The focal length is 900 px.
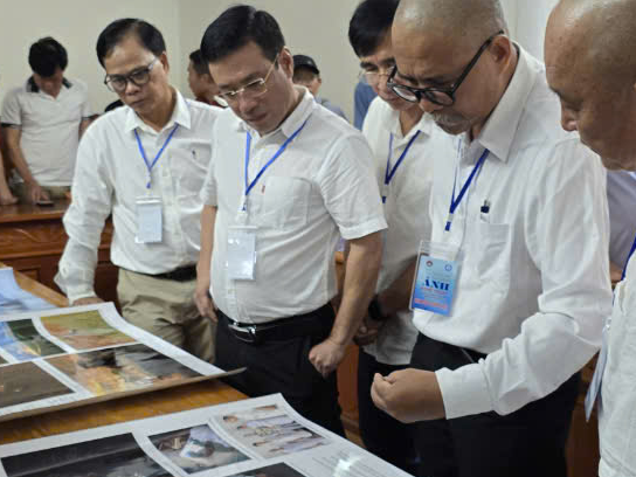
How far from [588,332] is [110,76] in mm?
2040

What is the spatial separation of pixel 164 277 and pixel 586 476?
5.01 feet

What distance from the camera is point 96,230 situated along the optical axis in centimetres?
318

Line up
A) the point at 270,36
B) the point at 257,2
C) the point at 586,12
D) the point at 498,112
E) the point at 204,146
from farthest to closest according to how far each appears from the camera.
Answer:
1. the point at 257,2
2. the point at 204,146
3. the point at 270,36
4. the point at 498,112
5. the point at 586,12

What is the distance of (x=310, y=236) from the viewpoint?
247 cm

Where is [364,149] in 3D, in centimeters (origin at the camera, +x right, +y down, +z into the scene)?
(13, -24, 246)

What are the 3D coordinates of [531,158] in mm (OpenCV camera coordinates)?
(409, -153, 1716)

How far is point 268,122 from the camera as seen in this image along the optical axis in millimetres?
2493

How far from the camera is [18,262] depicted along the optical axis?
5.14 m

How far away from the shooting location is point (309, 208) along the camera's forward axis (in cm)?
246

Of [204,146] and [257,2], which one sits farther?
[257,2]

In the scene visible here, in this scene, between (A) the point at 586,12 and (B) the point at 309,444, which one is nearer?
(A) the point at 586,12

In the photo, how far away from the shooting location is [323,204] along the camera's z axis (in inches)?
96.9

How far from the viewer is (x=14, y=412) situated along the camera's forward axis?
1689 mm

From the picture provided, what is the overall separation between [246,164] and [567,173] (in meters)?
1.14

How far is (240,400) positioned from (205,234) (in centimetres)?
106

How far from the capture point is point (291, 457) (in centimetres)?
150

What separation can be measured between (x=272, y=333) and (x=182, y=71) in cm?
709

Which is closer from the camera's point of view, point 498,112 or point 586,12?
point 586,12

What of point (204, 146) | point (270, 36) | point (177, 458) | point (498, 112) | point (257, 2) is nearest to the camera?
point (177, 458)

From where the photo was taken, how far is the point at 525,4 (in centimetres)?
528

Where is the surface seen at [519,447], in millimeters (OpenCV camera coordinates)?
(404, 417, 1783)

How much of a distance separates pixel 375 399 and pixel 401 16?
2.50 ft
